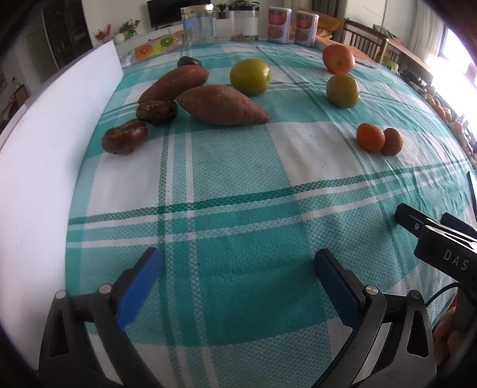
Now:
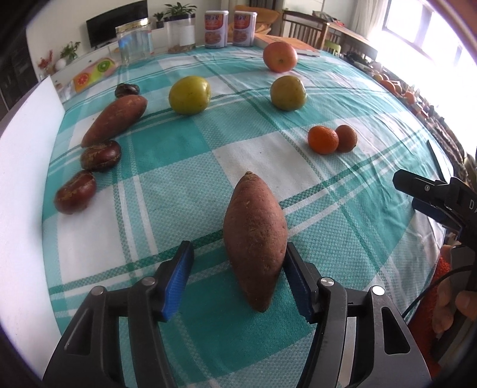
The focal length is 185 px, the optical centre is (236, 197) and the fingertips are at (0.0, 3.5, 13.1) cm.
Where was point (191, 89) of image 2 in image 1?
[253, 70]
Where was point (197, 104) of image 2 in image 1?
[256, 83]
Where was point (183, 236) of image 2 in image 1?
[223, 190]
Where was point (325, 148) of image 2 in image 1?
[371, 145]
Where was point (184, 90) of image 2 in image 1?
[245, 71]
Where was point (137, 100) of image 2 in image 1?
[200, 70]
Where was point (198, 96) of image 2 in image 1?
[258, 77]
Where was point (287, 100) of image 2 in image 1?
[341, 95]
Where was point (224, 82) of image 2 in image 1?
[283, 72]
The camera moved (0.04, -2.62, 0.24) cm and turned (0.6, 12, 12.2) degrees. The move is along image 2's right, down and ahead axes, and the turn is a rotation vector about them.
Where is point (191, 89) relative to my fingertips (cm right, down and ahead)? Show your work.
In image 1: (253, 70)
Lens distortion: too large to triangulate
Depth ≈ 16.7 cm
Right of the camera ≈ -4.7 cm
Down from the camera ≈ -11.5 cm
Offset = (right, down, depth) - fingertips = (-4.7, -11.5, 16.7) - (0.0, 3.5, 13.1) = (-4.7, -15.0, 3.6) cm
Would closing now pinch that exact spot? no
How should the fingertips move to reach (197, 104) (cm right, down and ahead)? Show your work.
In image 1: (256, 83)
Lens distortion: too large to triangulate
Depth ≈ 17.9 cm
Right of the camera ≈ -4.2 cm
Down from the camera ≈ -10.1 cm
Offset = (right, down, depth) - fingertips = (-4.2, -10.1, 17.9) - (0.0, 3.5, 13.1) = (-4.2, -13.6, 4.8) cm
Would closing now pinch that exact spot? no
